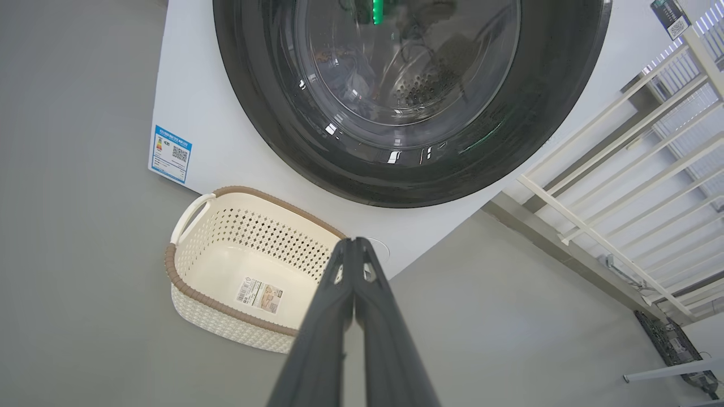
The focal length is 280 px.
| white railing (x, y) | (622, 169) |
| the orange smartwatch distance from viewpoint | orange smartwatch not visible |
